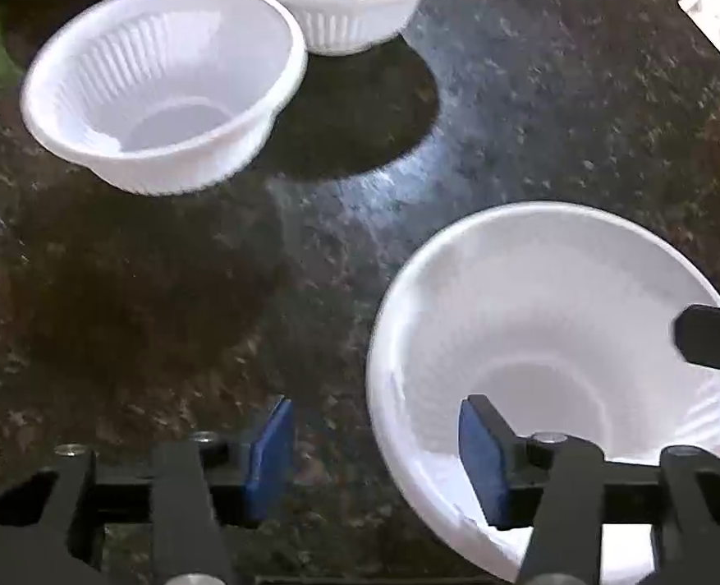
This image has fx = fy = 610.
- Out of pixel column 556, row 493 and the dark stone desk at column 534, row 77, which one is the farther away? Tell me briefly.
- The dark stone desk at column 534, row 77 is more distant.
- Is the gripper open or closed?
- It is open.
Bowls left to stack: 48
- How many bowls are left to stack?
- 48 bowls
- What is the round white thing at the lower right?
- It is a white bowl with ridged sides.
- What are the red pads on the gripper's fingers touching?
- The pads on the gripper's fingers are blue, not red, and one of them is over or against a bowl.
